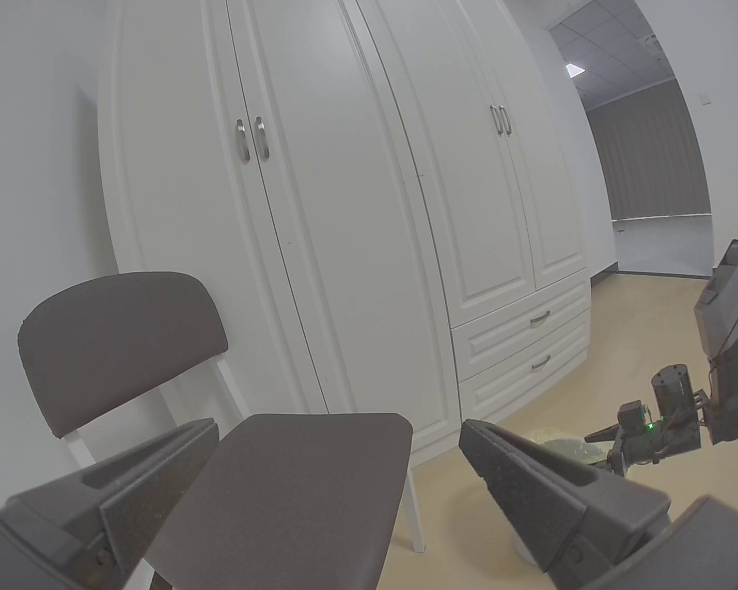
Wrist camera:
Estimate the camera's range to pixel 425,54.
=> 0.667 m.
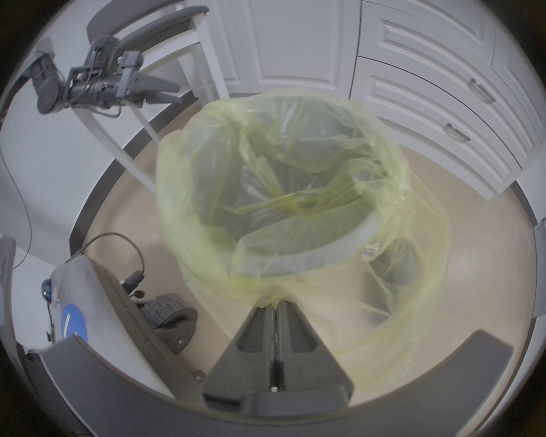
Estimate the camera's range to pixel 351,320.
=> 0.220 m.
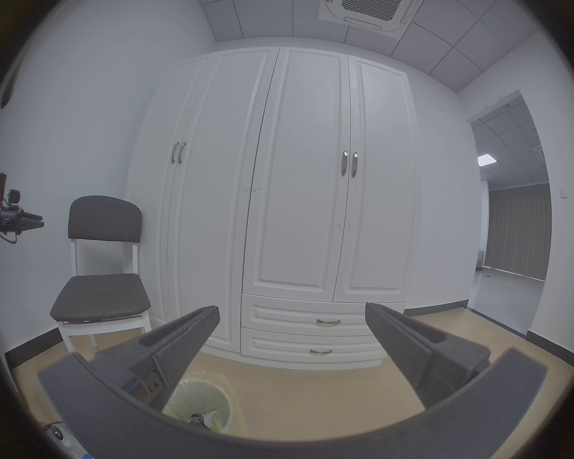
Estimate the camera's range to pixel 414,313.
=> 1.186 m.
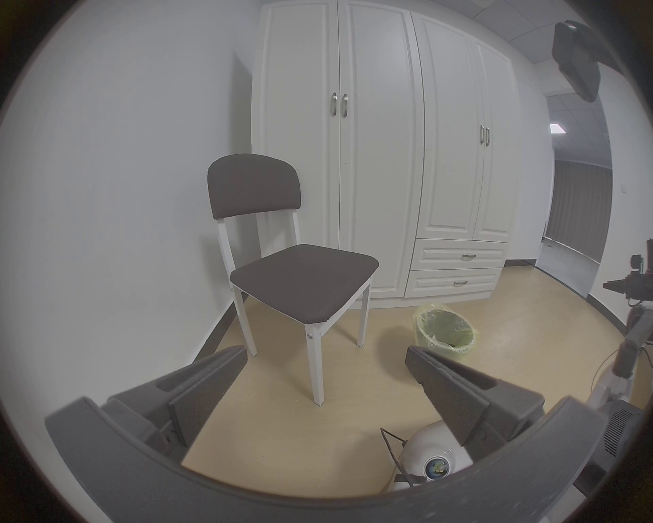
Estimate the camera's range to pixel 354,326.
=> 0.911 m.
